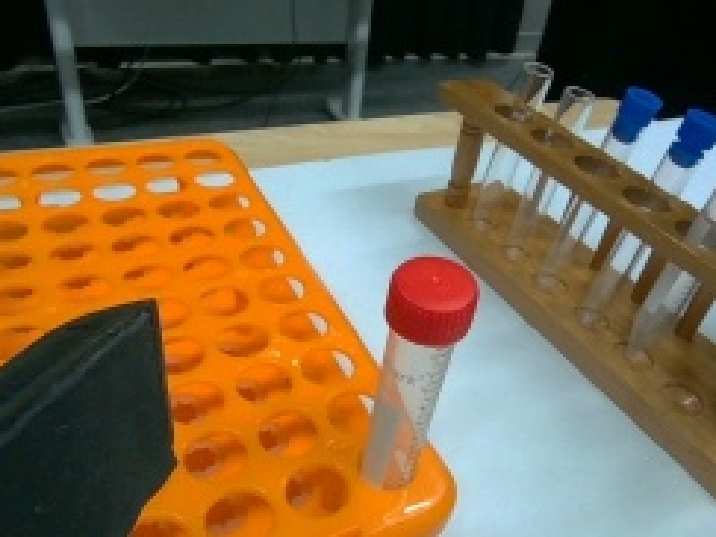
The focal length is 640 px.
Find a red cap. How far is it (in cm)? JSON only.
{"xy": [431, 296], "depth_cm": 14.4}
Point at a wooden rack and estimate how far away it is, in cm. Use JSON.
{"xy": [714, 408], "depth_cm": 28.6}
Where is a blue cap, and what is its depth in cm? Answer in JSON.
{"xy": [640, 101], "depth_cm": 27.2}
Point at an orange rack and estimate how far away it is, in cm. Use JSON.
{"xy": [92, 228], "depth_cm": 26.0}
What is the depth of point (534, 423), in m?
0.28
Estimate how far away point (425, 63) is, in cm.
253.6
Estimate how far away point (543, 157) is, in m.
0.30
